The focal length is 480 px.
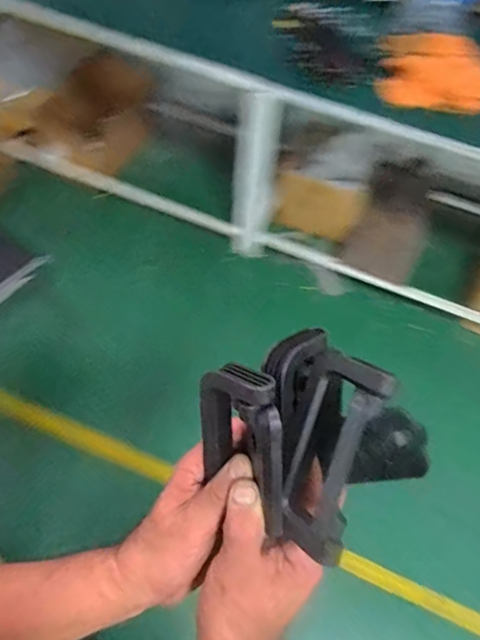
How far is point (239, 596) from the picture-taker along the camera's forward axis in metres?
0.318

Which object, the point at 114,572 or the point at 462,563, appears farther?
the point at 462,563

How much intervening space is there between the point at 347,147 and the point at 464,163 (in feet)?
1.358

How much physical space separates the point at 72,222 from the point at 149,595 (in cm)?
175.8

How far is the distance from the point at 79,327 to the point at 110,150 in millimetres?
761

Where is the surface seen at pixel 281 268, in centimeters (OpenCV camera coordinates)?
(16.4, -20.4, 187.7)

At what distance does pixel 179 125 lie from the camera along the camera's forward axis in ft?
6.966

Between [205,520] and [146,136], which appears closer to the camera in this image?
[205,520]

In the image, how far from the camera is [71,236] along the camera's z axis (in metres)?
1.893

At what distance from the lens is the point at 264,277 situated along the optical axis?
1.889 metres

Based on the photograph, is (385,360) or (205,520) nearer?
(205,520)

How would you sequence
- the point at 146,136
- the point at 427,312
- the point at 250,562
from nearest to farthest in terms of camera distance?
1. the point at 250,562
2. the point at 427,312
3. the point at 146,136

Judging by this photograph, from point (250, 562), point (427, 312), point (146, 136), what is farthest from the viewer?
point (146, 136)

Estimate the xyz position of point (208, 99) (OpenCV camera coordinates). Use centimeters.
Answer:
(-13.5, -96.0, 205.9)

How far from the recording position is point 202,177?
2242 mm

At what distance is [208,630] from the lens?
322mm

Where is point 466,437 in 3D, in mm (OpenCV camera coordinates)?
(857, 442, 1823)

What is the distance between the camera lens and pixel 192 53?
1.919 meters

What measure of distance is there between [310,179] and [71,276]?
99.1 cm

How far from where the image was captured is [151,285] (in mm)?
1920

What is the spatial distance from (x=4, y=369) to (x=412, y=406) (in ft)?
5.197

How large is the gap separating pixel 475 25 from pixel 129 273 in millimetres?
1429

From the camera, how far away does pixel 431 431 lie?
185.6 centimetres
